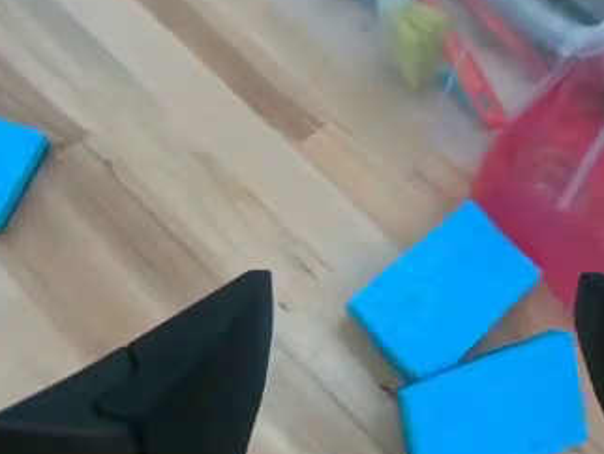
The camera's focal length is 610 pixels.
Could you tell me the width of the paired sponges at 445,293? Report lengths in centimetres. Roughly is fine. Answer in JSON.

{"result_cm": 6}

What depth would a depth sensor at the camera report for the paired sponges at 445,293? Report lengths in centimetres. Roughly is fine. Answer in JSON.

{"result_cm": 34}

If I'm looking through this camera, how far away is the red brush at 473,79? Report lengths in centimetres. Roughly is fine. Answer in JSON.

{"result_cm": 38}

Estimate, in the real 3D scene, the distance from the paired sponges at 445,293 to the red brush at 473,79. Report lengths in centimetres. Roughly is fine. Answer in JSON.

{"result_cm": 14}

